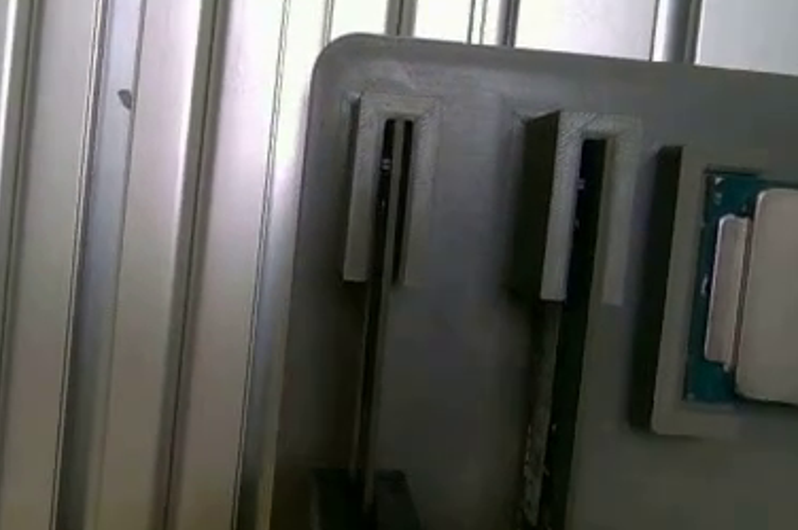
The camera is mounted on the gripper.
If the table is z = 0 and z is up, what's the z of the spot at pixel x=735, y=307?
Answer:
1.8cm
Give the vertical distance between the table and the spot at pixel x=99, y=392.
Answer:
0.0cm
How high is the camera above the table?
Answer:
18.1cm
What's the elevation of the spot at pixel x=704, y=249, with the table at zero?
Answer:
1.6cm
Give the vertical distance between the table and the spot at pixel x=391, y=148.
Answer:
1.7cm
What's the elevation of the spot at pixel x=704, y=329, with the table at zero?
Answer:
1.6cm
